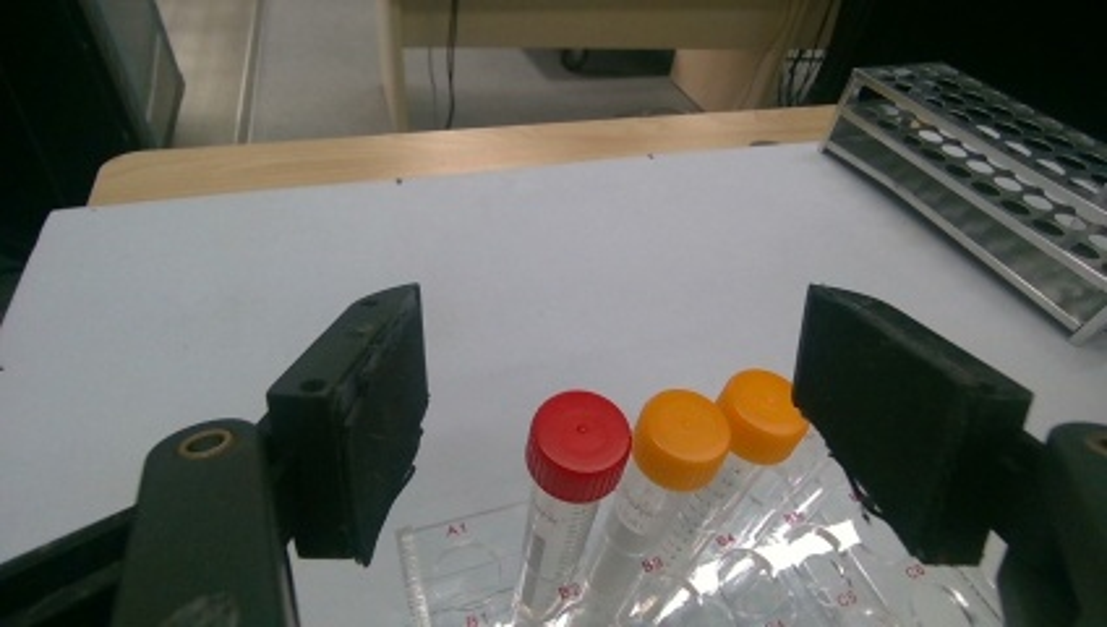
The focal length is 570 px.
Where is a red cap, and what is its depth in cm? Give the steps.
Pixel: (578, 442)
Edges: (568, 501), (589, 393)
Size in pixels = √((589 - 568)² + (501 - 393)²) = 110 px
Real size ≈ 2.2 cm
Distance from the camera = focal length × real size / size in pixels = 570 × 2.2 / 110 = 11.4 cm
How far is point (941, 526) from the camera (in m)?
0.072
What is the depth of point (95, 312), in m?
0.283
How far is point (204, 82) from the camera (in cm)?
190.9
